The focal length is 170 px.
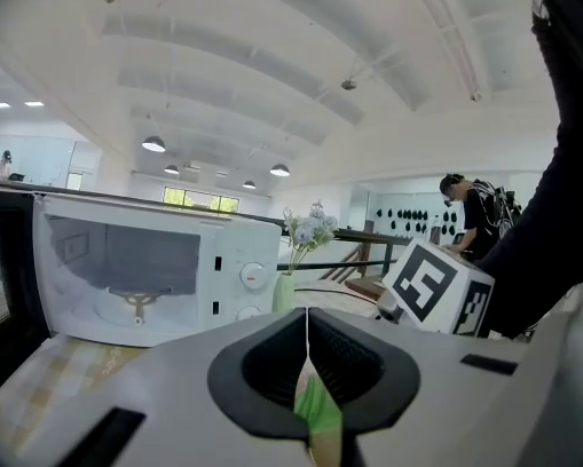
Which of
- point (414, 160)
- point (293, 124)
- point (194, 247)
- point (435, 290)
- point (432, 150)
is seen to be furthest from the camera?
point (293, 124)

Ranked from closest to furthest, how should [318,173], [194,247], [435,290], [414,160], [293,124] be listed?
[435,290] < [194,247] < [414,160] < [293,124] < [318,173]

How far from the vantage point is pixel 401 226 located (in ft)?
13.301

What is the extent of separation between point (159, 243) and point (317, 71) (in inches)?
135.43

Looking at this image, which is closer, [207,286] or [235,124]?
[207,286]

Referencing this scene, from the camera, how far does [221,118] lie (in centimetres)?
358.0

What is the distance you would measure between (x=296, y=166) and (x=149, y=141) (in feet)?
13.037

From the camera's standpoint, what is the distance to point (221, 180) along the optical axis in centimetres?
571.5

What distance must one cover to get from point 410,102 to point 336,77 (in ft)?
4.647

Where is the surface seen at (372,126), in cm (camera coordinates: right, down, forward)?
(172.8, -231.3, 313.8)

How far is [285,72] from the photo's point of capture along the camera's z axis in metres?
2.338

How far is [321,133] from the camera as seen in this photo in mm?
3934

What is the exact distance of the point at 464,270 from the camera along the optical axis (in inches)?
3.53

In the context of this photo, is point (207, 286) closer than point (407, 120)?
Yes

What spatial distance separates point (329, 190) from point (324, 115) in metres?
1.915

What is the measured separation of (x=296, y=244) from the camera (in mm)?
434

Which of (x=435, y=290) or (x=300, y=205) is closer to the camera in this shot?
(x=435, y=290)

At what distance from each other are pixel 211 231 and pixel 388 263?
59.71 inches

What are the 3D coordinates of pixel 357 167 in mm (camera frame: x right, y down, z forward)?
(1441, -1443, 3488)

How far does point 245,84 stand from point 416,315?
156.81 inches

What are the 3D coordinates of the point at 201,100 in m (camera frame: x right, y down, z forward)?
(-2.020, -2.874, 3.001)

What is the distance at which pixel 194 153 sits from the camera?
4936mm

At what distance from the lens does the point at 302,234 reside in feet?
1.251
